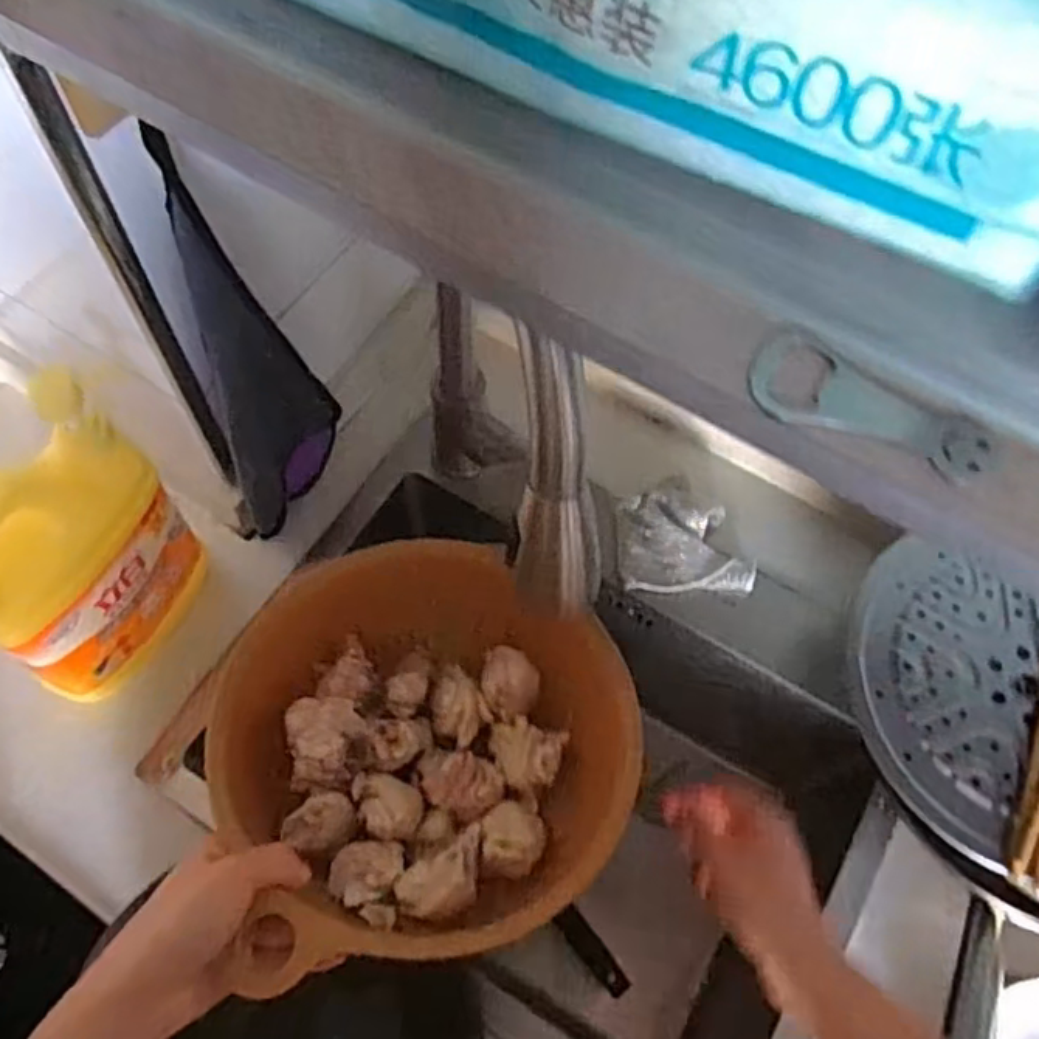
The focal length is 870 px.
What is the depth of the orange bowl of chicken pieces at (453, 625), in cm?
50.5
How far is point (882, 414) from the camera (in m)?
0.266
